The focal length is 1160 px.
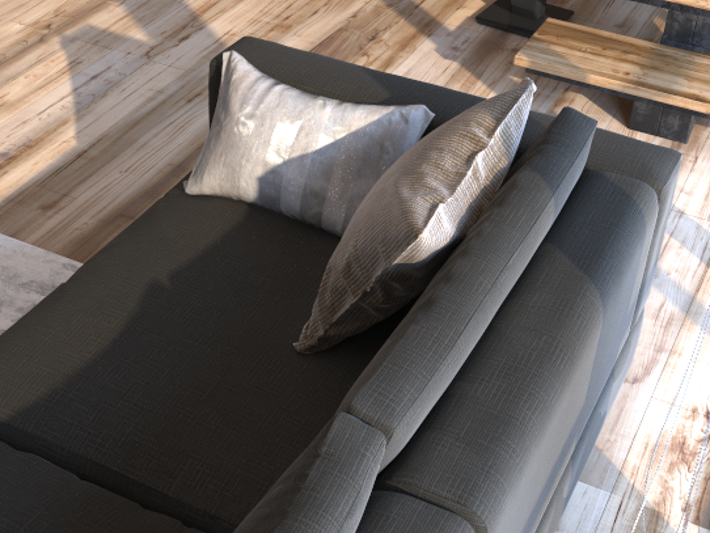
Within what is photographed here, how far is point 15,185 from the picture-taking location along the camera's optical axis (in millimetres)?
3082

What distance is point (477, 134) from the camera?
6.58 feet

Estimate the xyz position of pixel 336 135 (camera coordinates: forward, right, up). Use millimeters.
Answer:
(2260, -37, 256)

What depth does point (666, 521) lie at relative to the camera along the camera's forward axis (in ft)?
7.42

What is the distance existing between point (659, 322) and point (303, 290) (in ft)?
3.26

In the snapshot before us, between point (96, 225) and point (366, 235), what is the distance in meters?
1.23

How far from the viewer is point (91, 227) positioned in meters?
2.95

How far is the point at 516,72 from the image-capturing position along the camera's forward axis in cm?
373

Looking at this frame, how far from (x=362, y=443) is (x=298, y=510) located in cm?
13

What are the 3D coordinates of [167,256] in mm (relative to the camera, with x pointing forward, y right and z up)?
(2233, -362, 20)

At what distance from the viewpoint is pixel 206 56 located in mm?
3718

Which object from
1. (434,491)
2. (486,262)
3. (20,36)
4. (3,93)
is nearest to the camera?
(434,491)

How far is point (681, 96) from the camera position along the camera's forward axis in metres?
3.26

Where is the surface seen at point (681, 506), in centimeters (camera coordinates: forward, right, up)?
(229, 64, -47)

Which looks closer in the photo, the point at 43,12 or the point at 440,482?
the point at 440,482

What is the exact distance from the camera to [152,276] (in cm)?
218

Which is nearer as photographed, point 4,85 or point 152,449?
point 152,449

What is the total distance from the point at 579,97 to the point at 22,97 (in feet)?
5.57

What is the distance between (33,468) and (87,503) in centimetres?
12

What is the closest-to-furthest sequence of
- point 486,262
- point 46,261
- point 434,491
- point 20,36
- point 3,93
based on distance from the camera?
point 434,491, point 486,262, point 46,261, point 3,93, point 20,36

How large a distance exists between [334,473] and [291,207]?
3.22ft

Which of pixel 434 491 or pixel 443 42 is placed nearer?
pixel 434 491

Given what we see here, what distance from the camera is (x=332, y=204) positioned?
2269 millimetres
